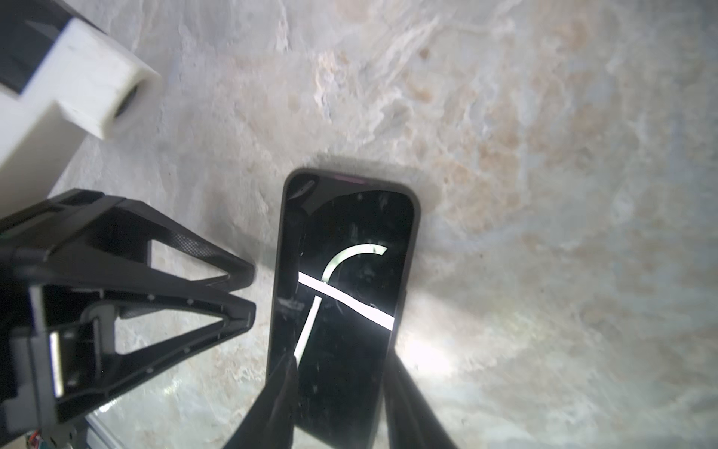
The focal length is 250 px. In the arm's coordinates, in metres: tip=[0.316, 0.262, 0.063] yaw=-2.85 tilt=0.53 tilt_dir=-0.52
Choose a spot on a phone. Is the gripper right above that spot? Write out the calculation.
Phone: pixel (350, 219)
Spot straight below the gripper: (368, 317)
Gap right in the image ≈ -0.009 m
Gap up in the image ≈ 0.050 m
Image right, in the arm's axes = (cos(yaw), sin(yaw)) = (cos(-2.85), sin(-2.85)) = (-0.958, -0.287)
Image up, in the arm's axes = (-sin(yaw), cos(yaw)) = (0.287, -0.958)
Move = gap right · image right + gap up · image up = -0.009 · (-0.958, -0.287) + 0.050 · (0.287, -0.958) = (0.023, -0.045) m
New position = tip + move = (0.316, 0.262) + (0.023, -0.045) = (0.339, 0.217) m
Length of the move = √(0.023² + (-0.045)²) = 0.051 m
Lined up (within 0.02 m)? 0.051 ≥ 0.02, so no
